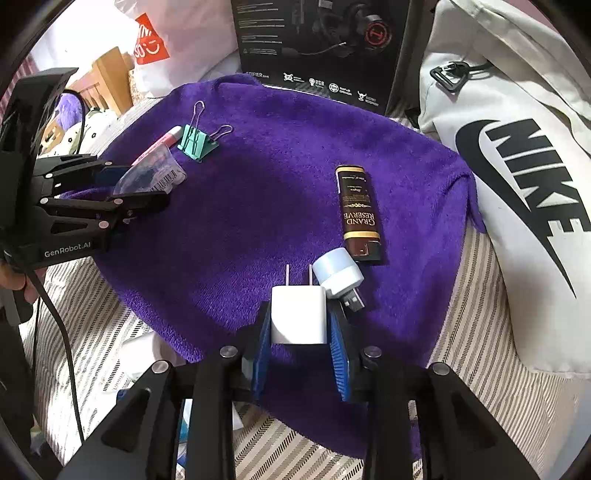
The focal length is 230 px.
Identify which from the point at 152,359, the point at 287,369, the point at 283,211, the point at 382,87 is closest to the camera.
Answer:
the point at 152,359

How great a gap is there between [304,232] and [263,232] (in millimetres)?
27

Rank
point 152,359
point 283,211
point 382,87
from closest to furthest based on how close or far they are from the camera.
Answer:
point 152,359 < point 283,211 < point 382,87

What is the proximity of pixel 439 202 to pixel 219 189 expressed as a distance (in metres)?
0.17

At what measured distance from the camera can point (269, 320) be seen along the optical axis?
10.1cm

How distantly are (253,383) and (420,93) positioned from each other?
268mm

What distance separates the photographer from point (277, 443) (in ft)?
0.32

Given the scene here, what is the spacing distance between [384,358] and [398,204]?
0.12 m

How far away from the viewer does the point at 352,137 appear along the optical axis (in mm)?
173

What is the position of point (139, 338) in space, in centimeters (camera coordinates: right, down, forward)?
(-8.5, 4.6, 9.2)

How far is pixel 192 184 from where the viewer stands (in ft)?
0.56

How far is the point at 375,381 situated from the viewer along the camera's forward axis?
0.06 metres

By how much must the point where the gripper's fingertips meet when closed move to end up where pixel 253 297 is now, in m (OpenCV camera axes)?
(-0.029, -0.008, 0.003)

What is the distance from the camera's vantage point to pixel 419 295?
0.12 meters

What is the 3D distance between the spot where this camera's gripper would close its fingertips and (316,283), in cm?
1.9

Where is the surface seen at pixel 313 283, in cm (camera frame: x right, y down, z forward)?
(0.8, 1.9, 13.3)

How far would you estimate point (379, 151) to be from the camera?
0.17 meters

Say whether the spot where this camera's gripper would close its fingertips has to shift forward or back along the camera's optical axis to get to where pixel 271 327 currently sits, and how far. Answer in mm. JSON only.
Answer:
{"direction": "back", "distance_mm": 28}

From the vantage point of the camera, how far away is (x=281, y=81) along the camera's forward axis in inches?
9.29

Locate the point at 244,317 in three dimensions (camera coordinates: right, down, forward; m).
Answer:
(-0.033, 0.039, 0.128)

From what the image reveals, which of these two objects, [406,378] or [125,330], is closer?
[406,378]

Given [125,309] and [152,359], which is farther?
[125,309]

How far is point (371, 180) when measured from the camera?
16.5 cm

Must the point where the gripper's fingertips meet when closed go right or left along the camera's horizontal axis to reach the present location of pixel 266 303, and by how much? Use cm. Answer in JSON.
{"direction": "left", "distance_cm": 1.9}

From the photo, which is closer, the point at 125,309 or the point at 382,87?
the point at 125,309

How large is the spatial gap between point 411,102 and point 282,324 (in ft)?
0.99

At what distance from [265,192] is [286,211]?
24mm
